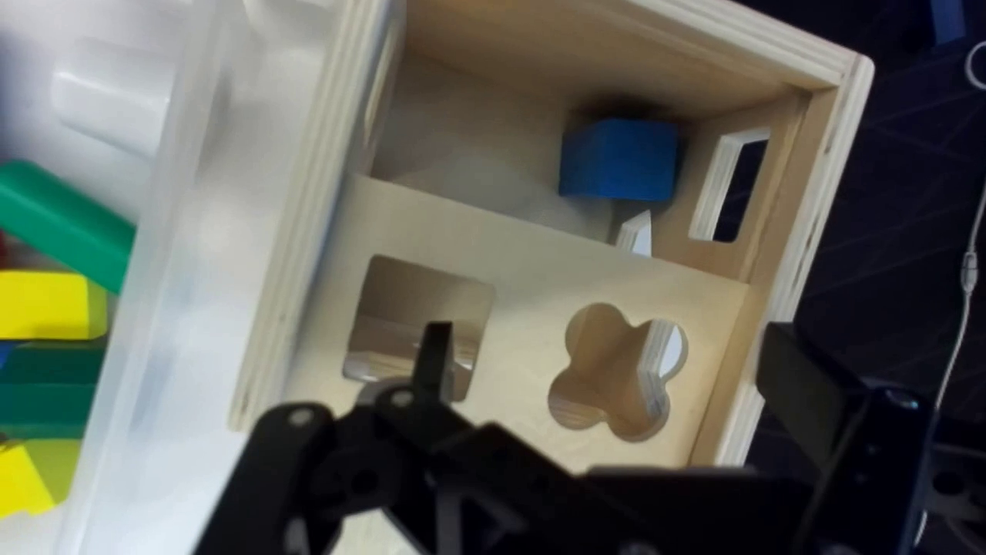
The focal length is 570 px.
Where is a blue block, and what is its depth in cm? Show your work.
Location: (618, 153)
Edges: (616, 197), (621, 120)
Span in pixels = sqrt((621 - 616)^2 + (197 - 120)^2) = 77 px
Real span: about 3.0 cm
Depth = focal length * real span / span in pixels = 570 * 3.0 / 77 = 22.2 cm
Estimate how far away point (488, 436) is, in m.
0.096
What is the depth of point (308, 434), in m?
0.103
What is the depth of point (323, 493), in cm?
10.9
